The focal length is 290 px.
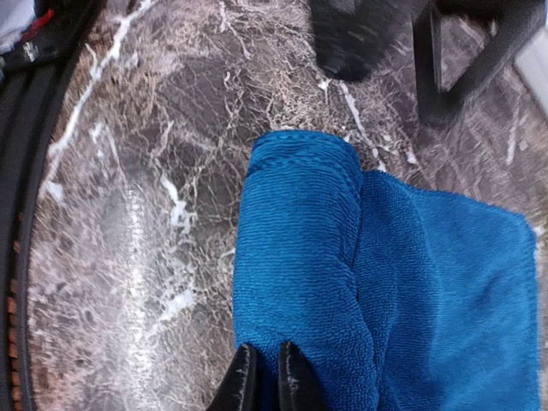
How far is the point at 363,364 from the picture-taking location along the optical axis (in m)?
0.078

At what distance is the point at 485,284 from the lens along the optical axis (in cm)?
12.6

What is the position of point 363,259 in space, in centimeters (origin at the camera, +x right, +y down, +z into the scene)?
(4.3, 2.3, 12.3)

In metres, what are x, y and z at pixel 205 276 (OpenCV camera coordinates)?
(-0.027, 0.031, 0.126)

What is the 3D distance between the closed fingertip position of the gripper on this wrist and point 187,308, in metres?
0.044

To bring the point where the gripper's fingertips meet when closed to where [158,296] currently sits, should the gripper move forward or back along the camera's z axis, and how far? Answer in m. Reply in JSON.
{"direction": "forward", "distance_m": 0.027}

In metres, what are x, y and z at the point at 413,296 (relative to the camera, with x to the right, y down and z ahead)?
(0.069, 0.042, 0.121)

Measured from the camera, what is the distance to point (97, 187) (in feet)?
0.445

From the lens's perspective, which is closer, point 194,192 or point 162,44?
point 194,192

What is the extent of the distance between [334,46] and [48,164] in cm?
16.3

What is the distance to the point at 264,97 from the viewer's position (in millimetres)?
166

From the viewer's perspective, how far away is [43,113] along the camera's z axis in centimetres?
14.9

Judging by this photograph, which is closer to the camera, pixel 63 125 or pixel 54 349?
pixel 54 349

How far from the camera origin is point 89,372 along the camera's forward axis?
103 millimetres

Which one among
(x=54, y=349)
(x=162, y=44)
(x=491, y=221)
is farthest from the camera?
(x=162, y=44)

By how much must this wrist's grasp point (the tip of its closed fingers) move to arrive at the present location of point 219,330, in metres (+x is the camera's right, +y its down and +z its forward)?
(-0.020, 0.002, 0.024)

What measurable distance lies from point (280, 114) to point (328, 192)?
0.263 ft

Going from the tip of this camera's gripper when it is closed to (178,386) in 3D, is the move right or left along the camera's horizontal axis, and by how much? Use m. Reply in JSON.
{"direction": "left", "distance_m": 0.038}

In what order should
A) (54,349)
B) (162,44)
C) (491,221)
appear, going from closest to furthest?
(54,349) → (491,221) → (162,44)

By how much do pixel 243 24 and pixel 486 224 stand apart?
0.708 feet

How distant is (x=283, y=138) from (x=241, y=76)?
8.7cm

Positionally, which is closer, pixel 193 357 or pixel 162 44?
pixel 193 357

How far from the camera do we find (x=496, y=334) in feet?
0.379

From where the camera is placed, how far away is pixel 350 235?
101 millimetres

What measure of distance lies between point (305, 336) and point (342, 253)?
0.098 feet

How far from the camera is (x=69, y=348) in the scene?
0.345ft

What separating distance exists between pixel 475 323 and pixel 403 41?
22.5 cm
